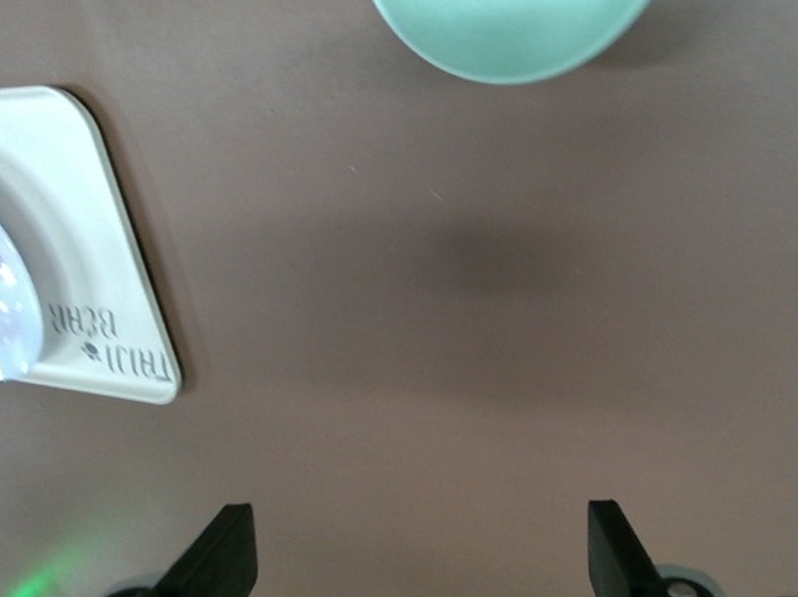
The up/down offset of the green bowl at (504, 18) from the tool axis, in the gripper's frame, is 185 millimetres up.
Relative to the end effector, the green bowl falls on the right.
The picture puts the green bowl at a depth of 273 millimetres.
